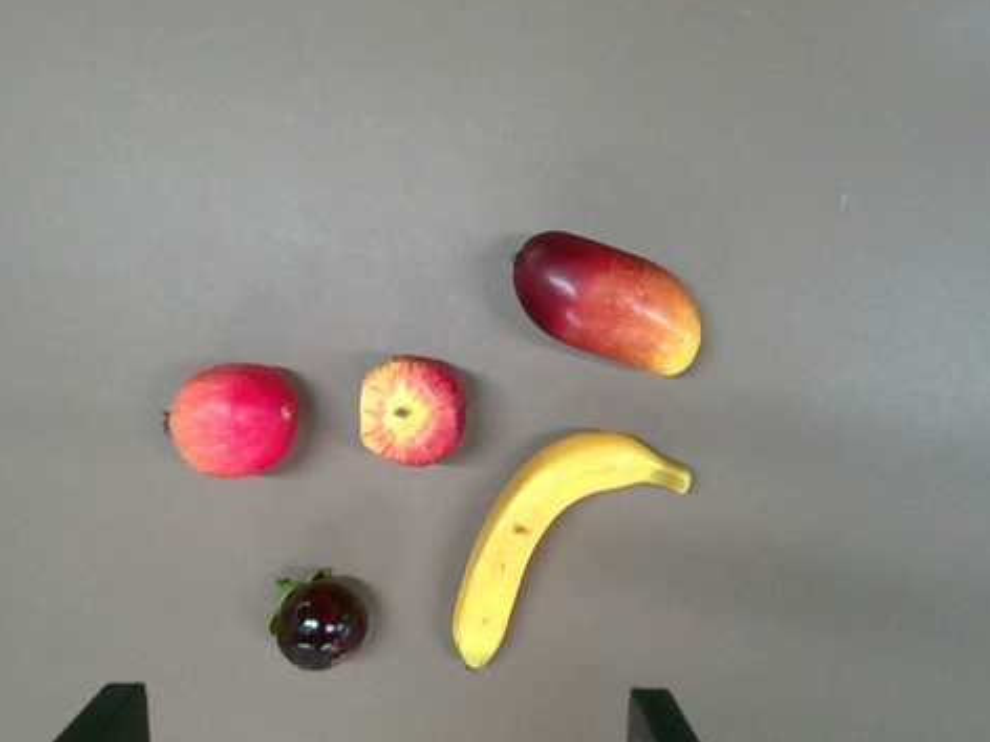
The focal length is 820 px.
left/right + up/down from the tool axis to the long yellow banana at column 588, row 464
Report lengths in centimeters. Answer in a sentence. Jog 10.2 centimetres right and 0.6 centimetres up.
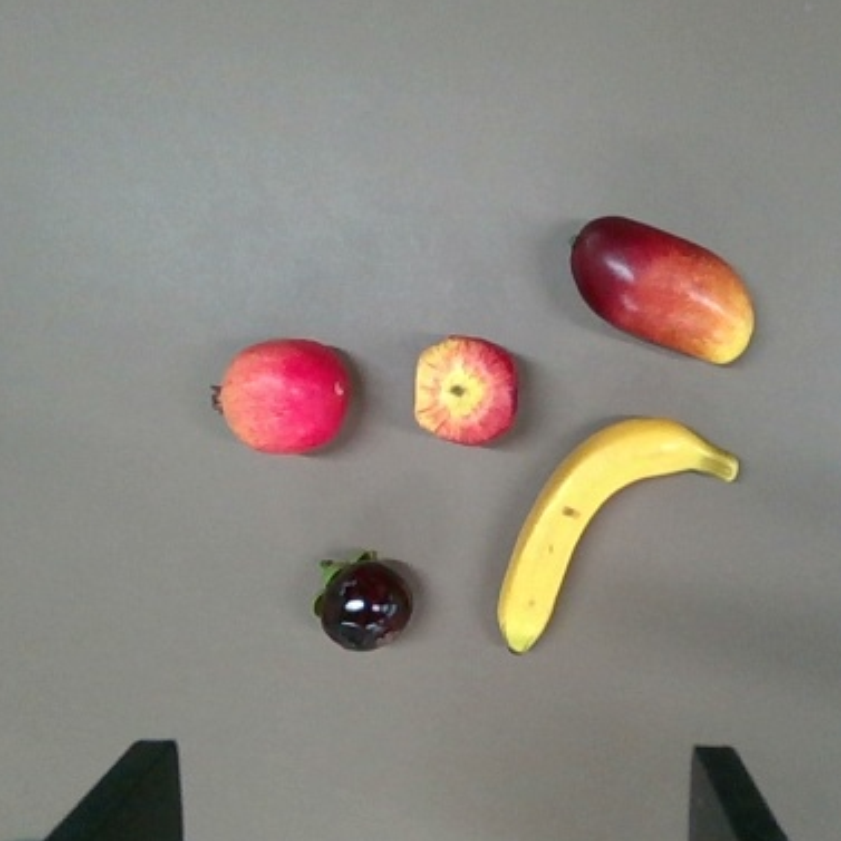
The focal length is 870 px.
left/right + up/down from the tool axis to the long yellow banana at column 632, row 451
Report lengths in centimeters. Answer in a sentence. Jog 10.0 centimetres right and 3.5 centimetres up.
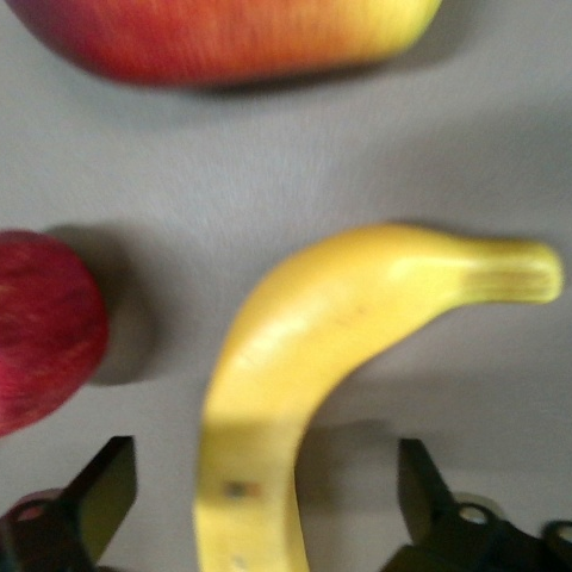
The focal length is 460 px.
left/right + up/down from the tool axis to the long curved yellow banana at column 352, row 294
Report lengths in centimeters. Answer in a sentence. Jog 2.5 centimetres right and 6.5 centimetres up.
